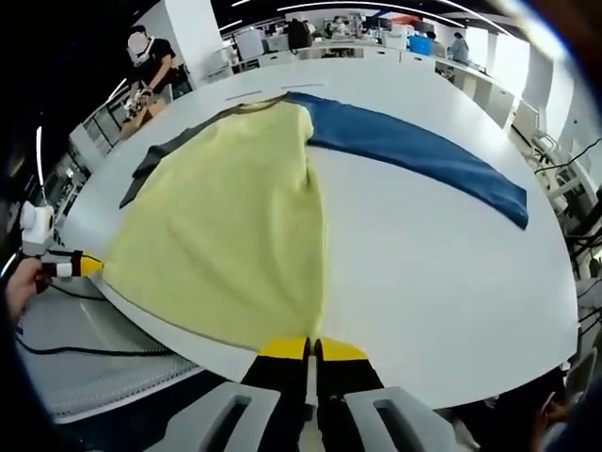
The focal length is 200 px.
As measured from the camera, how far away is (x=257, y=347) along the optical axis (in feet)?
0.418

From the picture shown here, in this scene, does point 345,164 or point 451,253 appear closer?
point 451,253

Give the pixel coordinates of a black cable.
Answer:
[56, 349]

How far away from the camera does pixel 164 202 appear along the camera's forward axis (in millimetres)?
217

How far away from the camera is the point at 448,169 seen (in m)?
0.172

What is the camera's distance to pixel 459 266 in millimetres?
127

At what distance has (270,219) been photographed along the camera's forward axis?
0.553 feet

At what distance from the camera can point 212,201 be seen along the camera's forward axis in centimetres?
19.6

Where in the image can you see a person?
(150, 61)

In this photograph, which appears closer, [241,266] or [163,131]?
[241,266]

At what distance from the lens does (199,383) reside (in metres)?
0.114

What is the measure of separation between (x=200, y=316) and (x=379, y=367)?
144 mm

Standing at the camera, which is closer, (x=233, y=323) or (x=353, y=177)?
(x=233, y=323)

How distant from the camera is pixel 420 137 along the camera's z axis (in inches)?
8.30

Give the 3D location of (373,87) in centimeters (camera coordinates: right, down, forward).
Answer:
(14.8, -35.6, 33.1)

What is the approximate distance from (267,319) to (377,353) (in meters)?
0.080

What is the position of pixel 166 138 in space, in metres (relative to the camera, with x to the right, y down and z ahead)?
(-0.385, -0.286, 0.384)

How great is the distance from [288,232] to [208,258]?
7.7cm

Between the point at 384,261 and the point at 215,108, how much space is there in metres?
0.558
